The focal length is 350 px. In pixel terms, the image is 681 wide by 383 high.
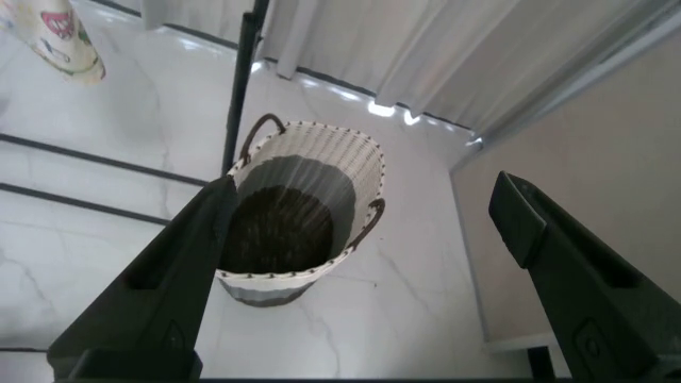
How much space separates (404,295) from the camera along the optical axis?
1260 mm

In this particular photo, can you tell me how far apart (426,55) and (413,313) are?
1.025 metres

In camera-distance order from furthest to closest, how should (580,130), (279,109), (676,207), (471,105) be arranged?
(471,105), (279,109), (580,130), (676,207)

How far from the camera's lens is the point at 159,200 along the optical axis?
1075 mm

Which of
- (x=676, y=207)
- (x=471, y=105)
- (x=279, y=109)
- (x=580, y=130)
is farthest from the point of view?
(x=471, y=105)

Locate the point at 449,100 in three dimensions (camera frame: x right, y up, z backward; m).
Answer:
(0.547, 0.439, -1.675)

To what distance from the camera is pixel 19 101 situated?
104.5 cm

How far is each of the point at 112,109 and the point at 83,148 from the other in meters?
0.174

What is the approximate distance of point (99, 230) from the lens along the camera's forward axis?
0.973 meters

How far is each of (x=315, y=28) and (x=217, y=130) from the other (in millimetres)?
551

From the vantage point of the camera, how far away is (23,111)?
40.81 inches

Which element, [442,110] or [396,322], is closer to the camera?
[396,322]

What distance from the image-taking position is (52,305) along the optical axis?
2.807 feet

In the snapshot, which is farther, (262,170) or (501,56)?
(501,56)

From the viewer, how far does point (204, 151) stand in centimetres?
121.3

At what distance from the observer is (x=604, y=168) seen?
1063 mm

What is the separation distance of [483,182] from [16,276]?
1587 mm

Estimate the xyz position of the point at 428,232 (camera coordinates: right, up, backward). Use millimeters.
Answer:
(381, -175, -1443)

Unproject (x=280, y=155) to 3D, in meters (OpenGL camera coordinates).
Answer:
(-0.154, 0.094, -0.935)

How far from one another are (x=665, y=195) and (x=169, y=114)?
1.544m

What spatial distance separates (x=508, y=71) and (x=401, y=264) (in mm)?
964

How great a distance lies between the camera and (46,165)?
0.993 meters
